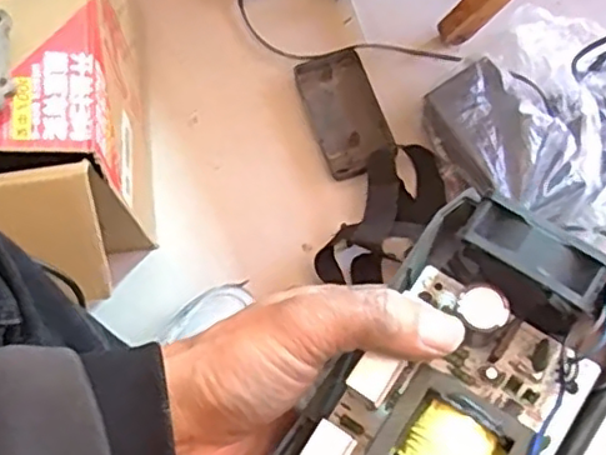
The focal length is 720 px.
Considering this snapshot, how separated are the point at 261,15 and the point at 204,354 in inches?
27.55

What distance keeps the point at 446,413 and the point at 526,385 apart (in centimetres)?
4.7

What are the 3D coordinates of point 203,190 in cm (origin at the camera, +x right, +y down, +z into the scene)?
(-12.0, -4.4, 85.9)

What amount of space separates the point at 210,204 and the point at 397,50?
0.965ft

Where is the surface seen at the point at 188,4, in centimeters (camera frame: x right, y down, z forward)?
(-14.6, -28.3, 90.8)

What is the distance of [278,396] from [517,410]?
0.113 metres

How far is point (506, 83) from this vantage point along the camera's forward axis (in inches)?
30.04

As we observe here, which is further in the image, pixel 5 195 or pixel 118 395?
pixel 5 195

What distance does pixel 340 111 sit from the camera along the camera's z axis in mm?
856

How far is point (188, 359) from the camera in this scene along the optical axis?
0.285 meters

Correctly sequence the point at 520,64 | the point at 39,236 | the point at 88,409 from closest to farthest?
the point at 88,409 → the point at 39,236 → the point at 520,64

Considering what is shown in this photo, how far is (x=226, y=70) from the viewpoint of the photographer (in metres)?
0.879

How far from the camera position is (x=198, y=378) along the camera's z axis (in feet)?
0.917

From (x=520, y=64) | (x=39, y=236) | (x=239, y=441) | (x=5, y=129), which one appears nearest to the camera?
(x=239, y=441)

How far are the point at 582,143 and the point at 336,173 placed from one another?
26.9 centimetres

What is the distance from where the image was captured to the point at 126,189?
27.15 inches

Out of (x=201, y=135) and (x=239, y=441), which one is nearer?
(x=239, y=441)

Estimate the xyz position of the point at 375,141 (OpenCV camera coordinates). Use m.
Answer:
(0.084, -0.099, 0.832)

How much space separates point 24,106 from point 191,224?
32.4 centimetres

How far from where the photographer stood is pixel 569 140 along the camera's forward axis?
73.7 cm

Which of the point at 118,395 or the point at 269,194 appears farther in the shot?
the point at 269,194

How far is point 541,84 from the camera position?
2.624 ft

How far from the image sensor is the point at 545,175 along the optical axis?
0.730 m
